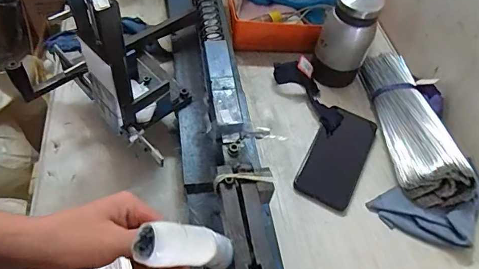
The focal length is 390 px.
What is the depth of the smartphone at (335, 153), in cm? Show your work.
Opposite edges: (357, 115), (316, 201)
Actual size across the view ≈ 13.9 cm
Size in pixels = sqrt((357 - 316)^2 + (201 - 115)^2) = 95 px
Depth = focal length * actual size / size in pixels = 390 * 13.9 / 95 = 57.1 cm
